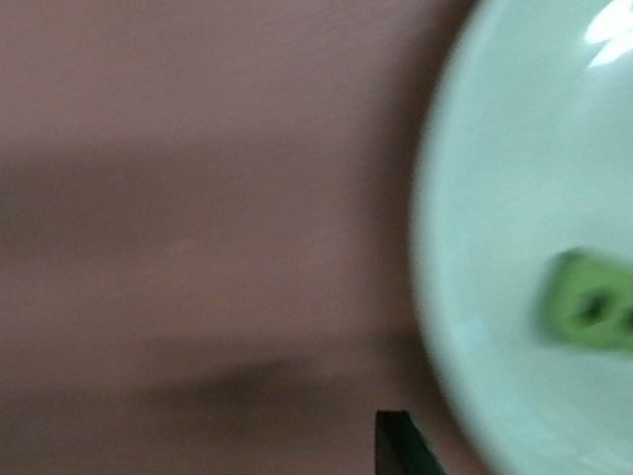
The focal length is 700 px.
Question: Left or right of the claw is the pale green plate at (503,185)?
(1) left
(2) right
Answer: 2

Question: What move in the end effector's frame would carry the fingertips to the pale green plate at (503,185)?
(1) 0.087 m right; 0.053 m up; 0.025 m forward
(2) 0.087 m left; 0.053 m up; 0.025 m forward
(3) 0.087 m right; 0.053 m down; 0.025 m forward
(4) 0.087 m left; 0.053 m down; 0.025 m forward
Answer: 1

